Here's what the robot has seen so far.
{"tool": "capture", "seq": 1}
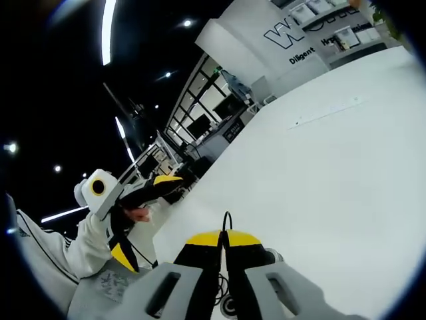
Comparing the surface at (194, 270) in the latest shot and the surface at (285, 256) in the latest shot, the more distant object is the surface at (285, 256) in the latest shot.
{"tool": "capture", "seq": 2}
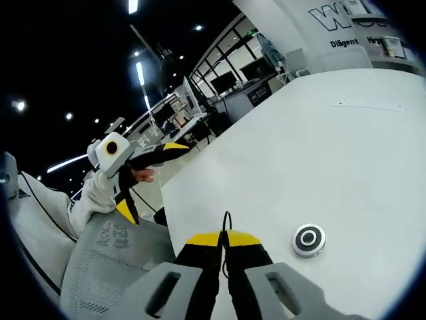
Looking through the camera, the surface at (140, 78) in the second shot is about 258 cm away.
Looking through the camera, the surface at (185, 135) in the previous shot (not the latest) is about 536 cm away.
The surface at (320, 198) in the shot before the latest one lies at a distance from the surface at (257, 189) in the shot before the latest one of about 16 cm.
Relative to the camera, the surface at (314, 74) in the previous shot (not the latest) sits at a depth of 69 cm.
